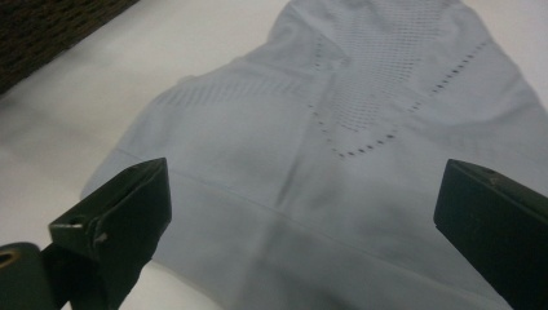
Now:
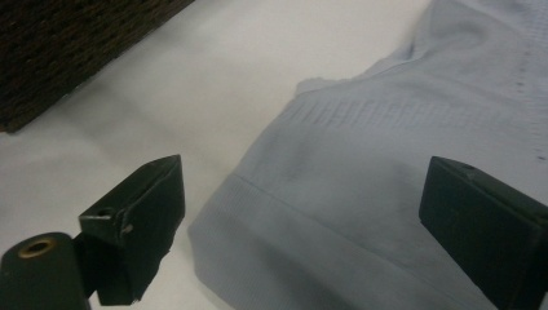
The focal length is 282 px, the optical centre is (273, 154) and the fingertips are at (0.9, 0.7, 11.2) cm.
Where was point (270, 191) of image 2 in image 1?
[142, 157]
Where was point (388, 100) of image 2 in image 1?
[225, 82]
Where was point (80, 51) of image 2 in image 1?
out of view
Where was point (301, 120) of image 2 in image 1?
[166, 104]
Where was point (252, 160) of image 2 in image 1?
[129, 136]
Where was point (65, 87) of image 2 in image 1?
out of view
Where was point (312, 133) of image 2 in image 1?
[174, 112]
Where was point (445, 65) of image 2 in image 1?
[261, 54]
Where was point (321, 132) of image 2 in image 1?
[180, 111]
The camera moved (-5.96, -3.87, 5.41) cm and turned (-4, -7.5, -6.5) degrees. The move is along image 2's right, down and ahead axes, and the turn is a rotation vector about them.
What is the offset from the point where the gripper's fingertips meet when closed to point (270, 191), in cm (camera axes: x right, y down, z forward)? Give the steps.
In image 1: (142, 157)
Lens distortion: small
Without the rotation = (142, 157) rotated by (4, 7.5, 6.5) degrees = (186, 125)
Parallax in x = 186 − 270 = -84 px
Pixels from centre = 186 − 273 = -87 px
Depth = (focal length × move right − pixels from centre × move ahead) / parallax = (282 × (-5.96) − (-87) × 5.41) / (-84) = (-1680.72 − (-470.67)) / (-84) = -1210.05 / (-84) = 14.4 cm
Right of the camera = (x − centre x) × depth / focal length = (270 − 273) × 14.4 / 282 = -0.2 cm
Down from the camera = (y − centre y) × depth / focal length = (191 − 154) × 14.4 / 282 = 1.9 cm
From the fingertips = (right, down, depth) − fingertips = (-0.2, 1.9, 14.4) − (0.9, 0.7, 11.2) = (-1.1, 1.2, 3.2) cm
Between the fingers? no
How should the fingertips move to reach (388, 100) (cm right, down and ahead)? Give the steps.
In image 1: (225, 82)
Lens distortion: small
Without the rotation = (225, 82) rotated by (4, 7.5, 6.5) degrees = (271, 59)
Parallax in x = 271 − 388 = -117 px
Pixels from centre = 271 − 273 = -2 px
Depth = (focal length × move right − pixels from centre × move ahead) / parallax = (282 × (-5.96) − (-2) × 5.41) / (-117) = (-1680.72 − (-10.82)) / (-117) = -1669.9 / (-117) = 14.3 cm
Right of the camera = (x − centre x) × depth / focal length = (388 − 273) × 14.3 / 282 = 5.8 cm
Down from the camera = (y − centre y) × depth / focal length = (100 − 154) × 14.3 / 282 = -2.7 cm
From the fingertips = (right, down, depth) − fingertips = (5.8, -2.7, 14.3) − (0.9, 0.7, 11.2) = (4.9, -3.4, 3.1) cm
Between the fingers? no
